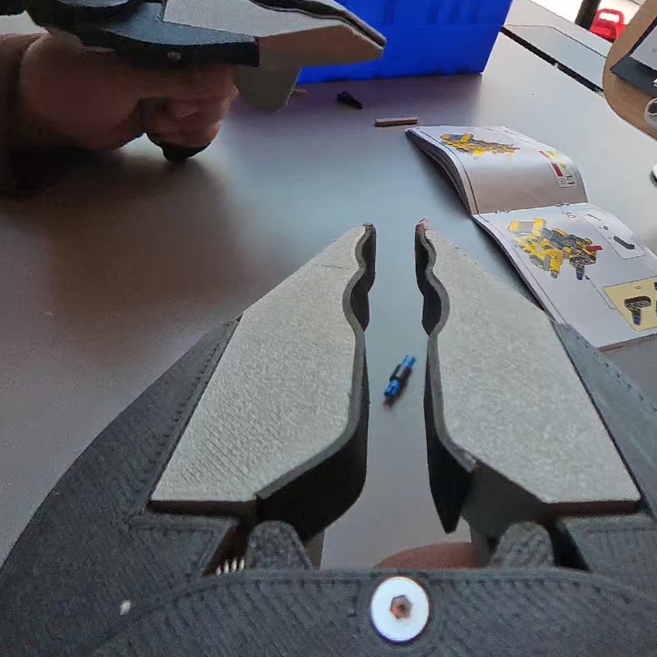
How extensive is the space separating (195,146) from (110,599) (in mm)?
286

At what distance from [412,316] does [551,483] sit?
0.605 ft

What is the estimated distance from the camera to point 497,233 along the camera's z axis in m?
0.288

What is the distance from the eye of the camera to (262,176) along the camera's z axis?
0.319 metres

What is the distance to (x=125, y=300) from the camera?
24.3 cm

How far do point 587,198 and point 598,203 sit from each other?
1.2 cm

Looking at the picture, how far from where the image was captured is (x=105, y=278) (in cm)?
25.1

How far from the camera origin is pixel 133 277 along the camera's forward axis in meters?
0.253

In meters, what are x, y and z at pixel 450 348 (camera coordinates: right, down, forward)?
(0.023, 0.003, 0.088)

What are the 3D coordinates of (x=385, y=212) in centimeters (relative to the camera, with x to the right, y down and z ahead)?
(3.8, -7.7, 30.4)

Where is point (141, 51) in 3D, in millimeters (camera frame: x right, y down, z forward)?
(-78, -120, 210)

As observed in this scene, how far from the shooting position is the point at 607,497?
0.063 meters

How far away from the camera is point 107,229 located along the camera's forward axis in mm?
275

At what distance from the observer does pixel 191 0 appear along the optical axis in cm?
21.6

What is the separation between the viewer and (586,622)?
0.162 ft

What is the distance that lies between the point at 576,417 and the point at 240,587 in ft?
0.171
